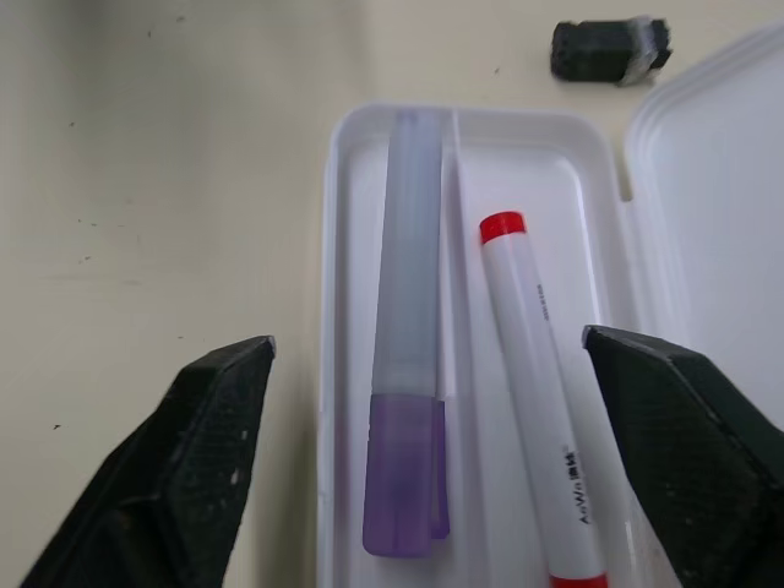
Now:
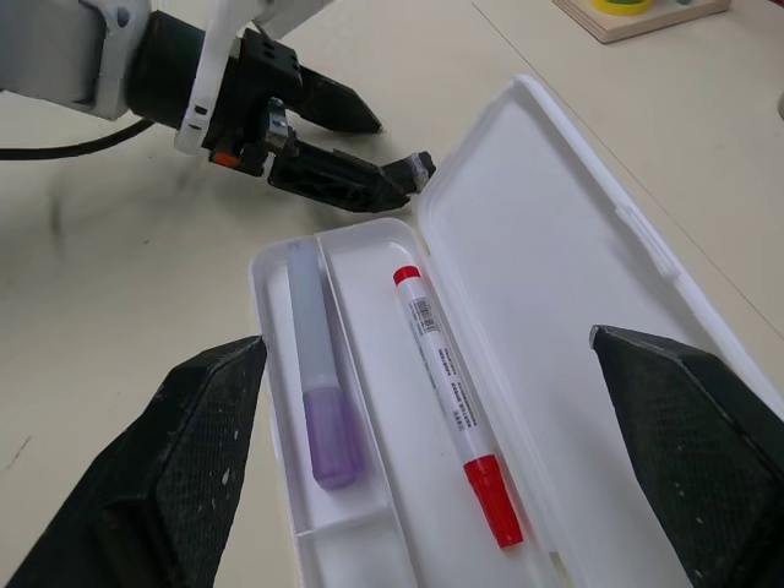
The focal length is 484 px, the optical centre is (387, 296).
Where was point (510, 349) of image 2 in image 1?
hidden
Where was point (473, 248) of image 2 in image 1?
[719, 228]
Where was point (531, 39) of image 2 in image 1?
out of view
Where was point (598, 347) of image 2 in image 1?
on the gripper
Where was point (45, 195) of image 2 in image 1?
out of view
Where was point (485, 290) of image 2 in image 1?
[712, 307]
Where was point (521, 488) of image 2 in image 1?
out of view
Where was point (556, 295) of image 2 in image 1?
out of view
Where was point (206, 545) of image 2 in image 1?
on the gripper
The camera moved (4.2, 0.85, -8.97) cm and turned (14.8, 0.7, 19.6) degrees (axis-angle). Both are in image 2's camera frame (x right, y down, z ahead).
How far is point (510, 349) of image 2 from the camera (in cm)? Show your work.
Match in image 1: hidden, so can't triangulate
Depth ≈ 20.5 cm
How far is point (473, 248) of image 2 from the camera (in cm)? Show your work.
Match in image 1: (719, 228)
Lens distortion: small
Corrected for the turn = (719, 228) rotated by (-14.8, -0.7, -19.6) degrees = (681, 249)
Shift in x = 681 − 473 = 208 px
Pixels from centre = 681 − 387 = 294 px
Depth = (focal length × move right − pixels from centre × move ahead) / shift = (484 × 4.2 − 294 × (-8.97)) / 208 = (2032.8 − (-2637.18)) / 208 = 4669.98 / 208 = 22.5 cm
